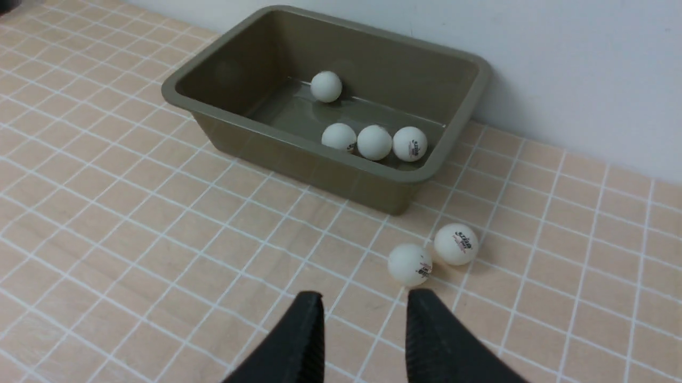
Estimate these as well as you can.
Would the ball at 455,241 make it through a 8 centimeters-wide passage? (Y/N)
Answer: Y.
